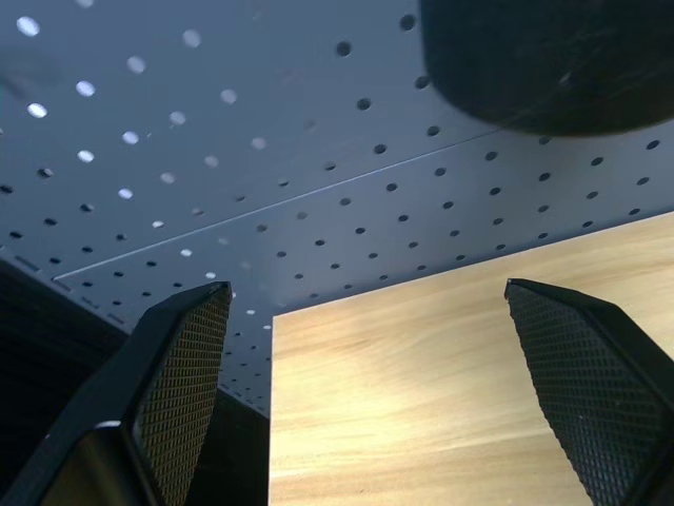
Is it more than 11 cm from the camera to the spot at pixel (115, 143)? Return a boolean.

True

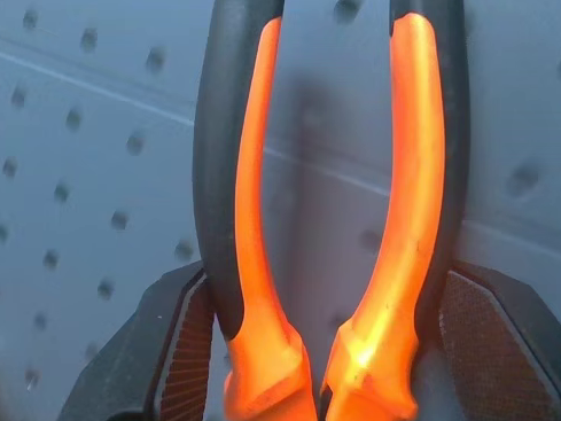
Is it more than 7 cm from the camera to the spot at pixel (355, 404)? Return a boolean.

True

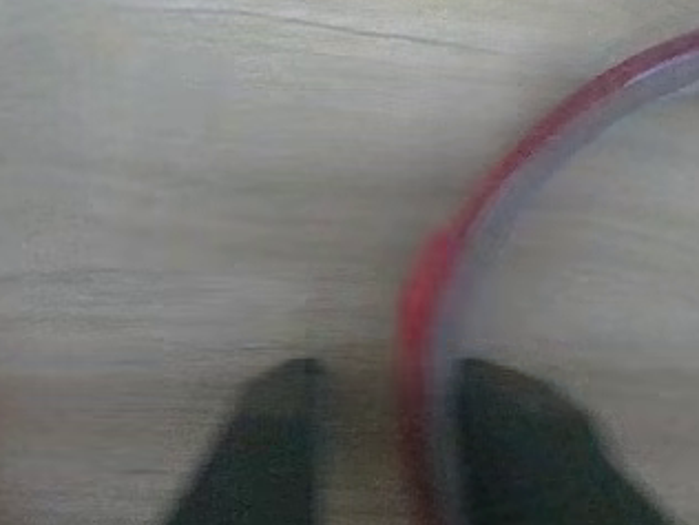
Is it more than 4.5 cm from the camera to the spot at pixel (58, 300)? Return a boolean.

True

